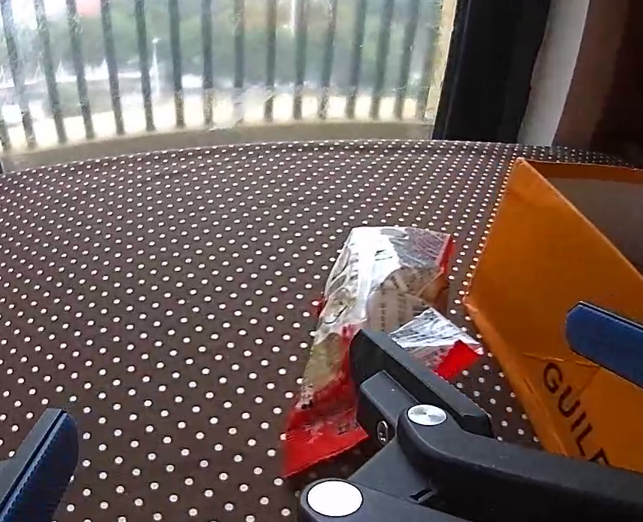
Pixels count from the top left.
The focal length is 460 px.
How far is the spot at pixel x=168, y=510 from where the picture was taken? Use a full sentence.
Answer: The range from the camera to the spot at pixel x=168, y=510 is 19.4 cm.
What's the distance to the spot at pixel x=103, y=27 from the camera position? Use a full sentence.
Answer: The depth at the spot at pixel x=103, y=27 is 51.8 cm.
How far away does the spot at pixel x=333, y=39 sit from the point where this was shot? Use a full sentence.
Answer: The spot at pixel x=333, y=39 has a depth from the camera of 63.0 cm.
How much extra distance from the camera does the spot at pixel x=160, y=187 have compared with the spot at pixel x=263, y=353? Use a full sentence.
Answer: The additional distance from the camera to the spot at pixel x=160, y=187, beyond the spot at pixel x=263, y=353, is 12.7 cm.
